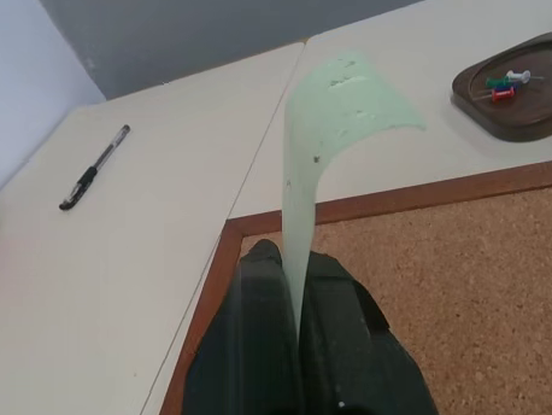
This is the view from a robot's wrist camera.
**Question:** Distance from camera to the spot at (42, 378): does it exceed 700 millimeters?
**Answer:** No.

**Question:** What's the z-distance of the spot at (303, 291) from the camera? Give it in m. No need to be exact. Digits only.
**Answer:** 0.07

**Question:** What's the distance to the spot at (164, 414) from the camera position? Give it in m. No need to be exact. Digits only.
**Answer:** 0.22

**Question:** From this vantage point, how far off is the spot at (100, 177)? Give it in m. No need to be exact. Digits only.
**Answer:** 0.51

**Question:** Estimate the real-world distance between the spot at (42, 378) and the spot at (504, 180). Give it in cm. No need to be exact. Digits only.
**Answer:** 30

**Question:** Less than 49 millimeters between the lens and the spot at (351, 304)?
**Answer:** No.

